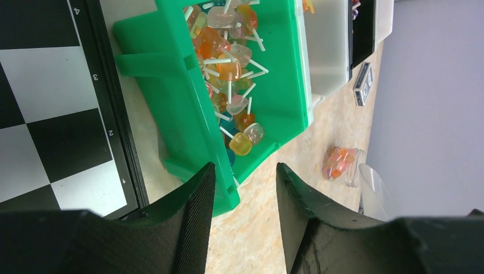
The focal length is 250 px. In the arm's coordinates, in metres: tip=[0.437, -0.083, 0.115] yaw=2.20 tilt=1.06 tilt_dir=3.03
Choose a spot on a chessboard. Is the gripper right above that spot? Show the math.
Chessboard: at (69, 166)
Going straight down, the gripper lands at: (203, 158)
Error right in the image ≈ -0.070 m
Error up in the image ≈ 0.003 m
Image right, in the arm's axes = (cos(yaw), sin(yaw)) = (cos(2.20), sin(2.20)) = (-0.589, 0.808)
Image up, in the arm's axes = (-sin(yaw), cos(yaw)) = (-0.808, -0.589)
Move = error right * image right + error up * image up = -0.070 * (-0.589, 0.808) + 0.003 * (-0.808, -0.589) = (0.039, -0.058) m
Target = tip + move = (0.437, -0.083) + (0.039, -0.058) = (0.476, -0.141) m
Length of the move = sqrt(0.039^2 + (-0.058)^2) = 0.070 m
Lined up (within 0.02 m)? 0.070 >= 0.02, so no
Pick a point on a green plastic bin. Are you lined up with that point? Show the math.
Green plastic bin: at (158, 59)
Going straight down, the gripper lands at: (203, 158)
Error right in the image ≈ -0.034 m
Error up in the image ≈ 0.063 m
Image right, in the arm's axes = (cos(yaw), sin(yaw)) = (cos(2.20), sin(2.20)) = (-0.589, 0.808)
Image up, in the arm's axes = (-sin(yaw), cos(yaw)) = (-0.808, -0.589)
Move = error right * image right + error up * image up = -0.034 * (-0.589, 0.808) + 0.063 * (-0.808, -0.589) = (-0.031, -0.065) m
Target = tip + move = (0.437, -0.083) + (-0.031, -0.065) = (0.406, -0.148) m
Length of the move = sqrt((-0.031)^2 + (-0.065)^2) = 0.072 m
Lined up (within 0.02 m)? 0.072 >= 0.02, so no
